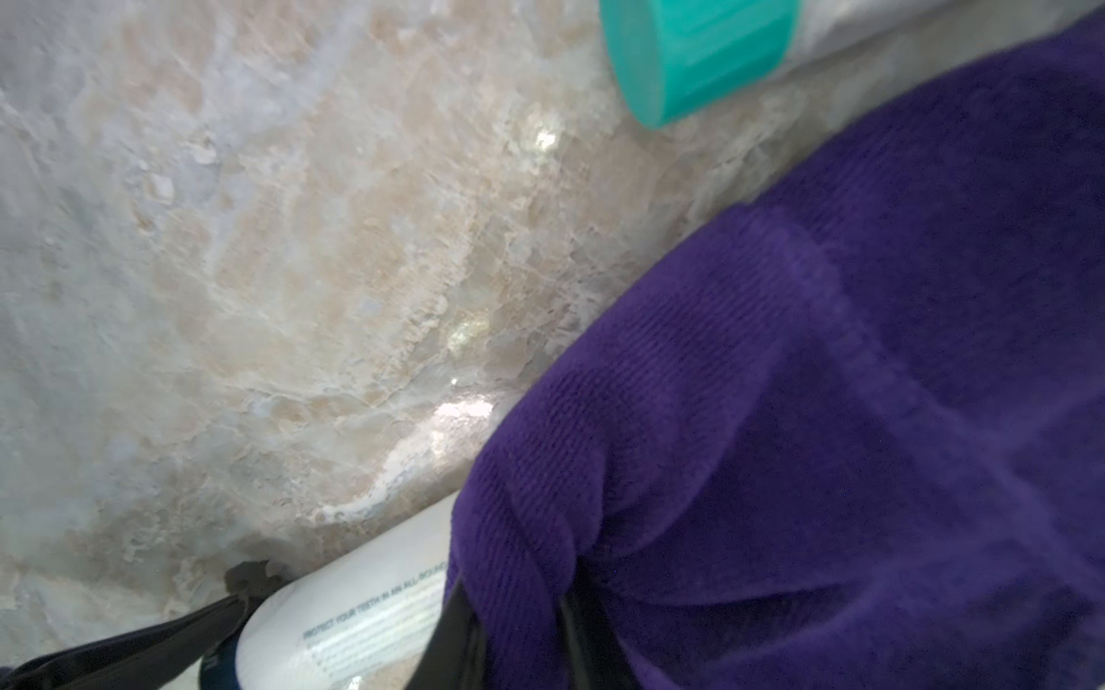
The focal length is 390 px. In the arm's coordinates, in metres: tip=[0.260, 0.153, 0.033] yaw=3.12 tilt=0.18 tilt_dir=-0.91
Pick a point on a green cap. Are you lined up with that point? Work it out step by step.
Green cap: pixel (688, 49)
Where the gripper would land: (546, 494)
Error right in the picture ≈ 0.022 m
Error up in the picture ≈ 0.098 m
Picture right, in the arm's axes = (cos(yaw), sin(yaw)) = (cos(3.12), sin(3.12)) = (-1.000, 0.022)
Picture up, in the arm's axes = (-sin(yaw), cos(yaw)) = (-0.022, -1.000)
Move = error right · picture right + error up · picture up = 0.022 · (-1.000, 0.022) + 0.098 · (-0.022, -1.000) = (-0.024, -0.098) m
Target = tip + move = (0.260, 0.153) + (-0.024, -0.098) = (0.236, 0.055) m
Length of the move = √((-0.024)² + (-0.098)²) = 0.101 m
Lined up (within 0.02 m)? 0.101 ≥ 0.02, so no
